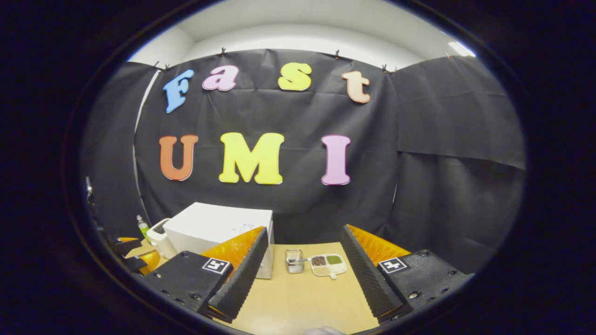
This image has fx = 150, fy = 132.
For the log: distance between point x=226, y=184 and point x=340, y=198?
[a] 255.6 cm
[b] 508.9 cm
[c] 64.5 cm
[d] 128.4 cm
[c]

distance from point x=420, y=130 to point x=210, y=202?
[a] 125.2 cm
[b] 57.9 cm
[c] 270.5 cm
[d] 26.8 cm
[a]

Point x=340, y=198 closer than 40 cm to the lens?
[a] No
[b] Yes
[a]

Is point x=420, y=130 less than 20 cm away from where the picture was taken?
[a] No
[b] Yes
[a]

